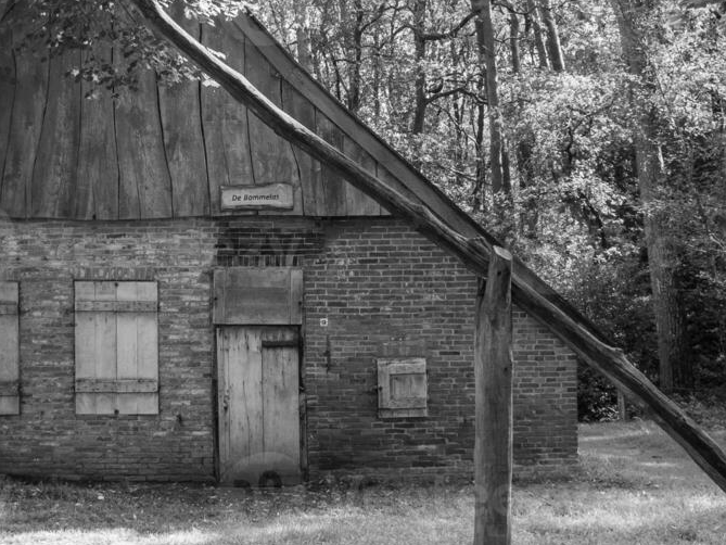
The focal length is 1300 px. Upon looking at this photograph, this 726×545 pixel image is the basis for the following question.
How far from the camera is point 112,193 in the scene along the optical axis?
47.7 feet

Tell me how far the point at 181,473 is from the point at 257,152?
3.75 m

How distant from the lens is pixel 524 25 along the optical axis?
35.0 metres

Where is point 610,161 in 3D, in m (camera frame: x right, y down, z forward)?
(5.46, -2.47, 29.49)

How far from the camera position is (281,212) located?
577 inches

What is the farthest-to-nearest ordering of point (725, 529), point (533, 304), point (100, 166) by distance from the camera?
point (100, 166) → point (725, 529) → point (533, 304)

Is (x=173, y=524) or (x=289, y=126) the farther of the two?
(x=173, y=524)

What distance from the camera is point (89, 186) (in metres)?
14.5

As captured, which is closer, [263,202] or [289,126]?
[289,126]

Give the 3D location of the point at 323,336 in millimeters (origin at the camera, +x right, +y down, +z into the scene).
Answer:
(-447, 720, 14732)

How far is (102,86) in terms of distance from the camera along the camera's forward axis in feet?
48.2

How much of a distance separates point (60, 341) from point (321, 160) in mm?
7026

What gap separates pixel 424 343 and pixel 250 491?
257 centimetres

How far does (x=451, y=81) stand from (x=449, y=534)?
2210cm

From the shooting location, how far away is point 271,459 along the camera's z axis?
14.7 m

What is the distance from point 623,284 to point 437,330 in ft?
41.3

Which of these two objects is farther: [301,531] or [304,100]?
[304,100]

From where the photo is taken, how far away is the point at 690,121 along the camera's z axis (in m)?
24.3

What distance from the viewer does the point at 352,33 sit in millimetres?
30616

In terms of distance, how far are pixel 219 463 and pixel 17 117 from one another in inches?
180

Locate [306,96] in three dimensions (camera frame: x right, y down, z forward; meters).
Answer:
(-0.65, -2.01, 14.85)

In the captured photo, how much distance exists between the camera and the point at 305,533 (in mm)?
11162

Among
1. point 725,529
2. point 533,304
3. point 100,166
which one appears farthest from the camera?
point 100,166
